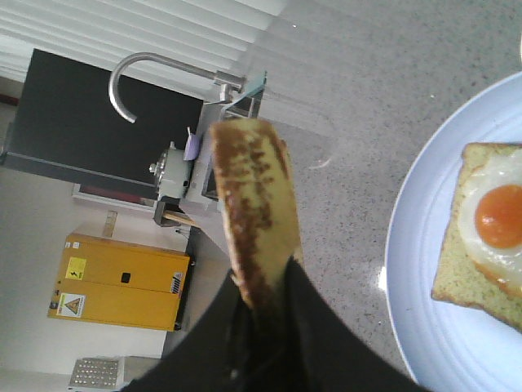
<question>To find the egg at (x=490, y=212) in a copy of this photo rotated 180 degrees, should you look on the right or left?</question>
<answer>left</answer>
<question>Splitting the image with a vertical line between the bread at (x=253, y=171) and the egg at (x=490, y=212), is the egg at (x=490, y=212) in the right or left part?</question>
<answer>right</answer>
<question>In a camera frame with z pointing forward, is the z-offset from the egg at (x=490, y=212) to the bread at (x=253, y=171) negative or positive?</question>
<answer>negative</answer>
